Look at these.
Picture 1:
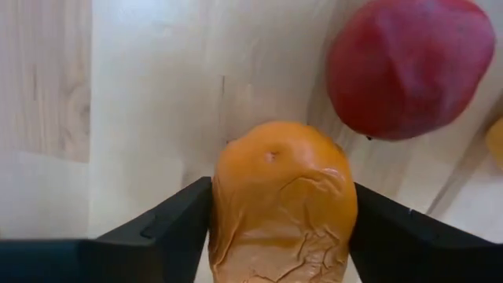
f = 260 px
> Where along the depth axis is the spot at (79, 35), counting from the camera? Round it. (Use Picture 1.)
Around 0.10 m.
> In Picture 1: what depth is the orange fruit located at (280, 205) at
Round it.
Around 0.08 m.
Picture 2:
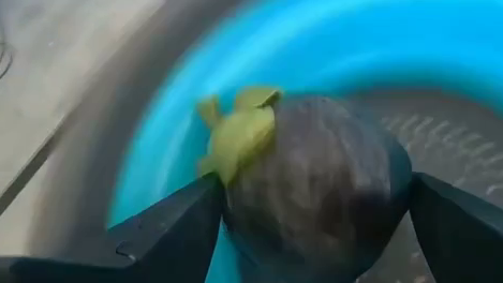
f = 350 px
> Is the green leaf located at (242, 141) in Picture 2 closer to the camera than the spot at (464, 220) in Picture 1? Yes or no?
Yes.
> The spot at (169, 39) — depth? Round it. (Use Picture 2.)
Around 0.13 m.
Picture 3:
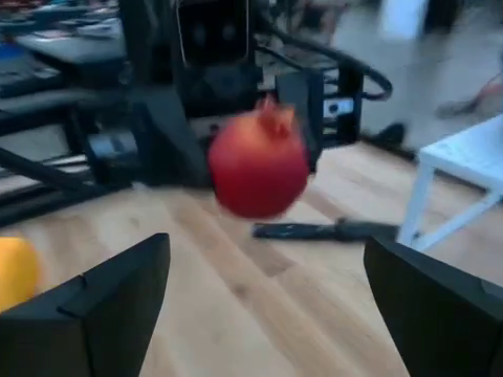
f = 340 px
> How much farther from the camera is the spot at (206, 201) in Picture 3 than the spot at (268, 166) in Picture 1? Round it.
0.43 m.
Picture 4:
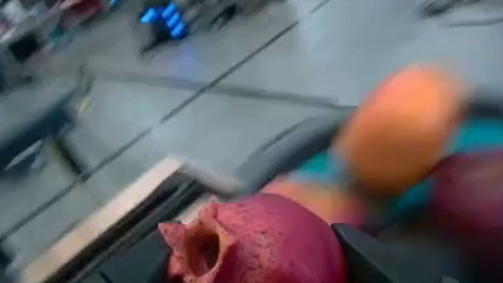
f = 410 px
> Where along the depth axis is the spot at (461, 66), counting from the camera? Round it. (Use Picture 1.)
Around 0.07 m.
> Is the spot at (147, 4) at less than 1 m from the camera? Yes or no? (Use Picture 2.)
No.
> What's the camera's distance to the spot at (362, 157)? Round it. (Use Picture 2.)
Around 0.09 m.
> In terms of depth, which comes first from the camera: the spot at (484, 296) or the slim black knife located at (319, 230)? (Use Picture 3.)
The spot at (484, 296).
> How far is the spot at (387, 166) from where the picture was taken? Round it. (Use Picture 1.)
Around 0.13 m.
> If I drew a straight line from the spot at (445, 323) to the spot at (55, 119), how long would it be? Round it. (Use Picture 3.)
Around 0.90 m.
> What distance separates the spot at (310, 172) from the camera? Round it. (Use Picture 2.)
Around 0.09 m.
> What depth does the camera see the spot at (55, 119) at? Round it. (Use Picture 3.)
Around 0.79 m.
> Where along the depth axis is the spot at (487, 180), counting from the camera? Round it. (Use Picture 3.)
Around 0.29 m.
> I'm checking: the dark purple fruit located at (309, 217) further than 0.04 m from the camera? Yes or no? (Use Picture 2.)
Yes.
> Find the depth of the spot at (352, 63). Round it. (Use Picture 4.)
Around 2.85 m.
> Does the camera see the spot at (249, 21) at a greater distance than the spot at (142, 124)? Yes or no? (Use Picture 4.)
Yes.
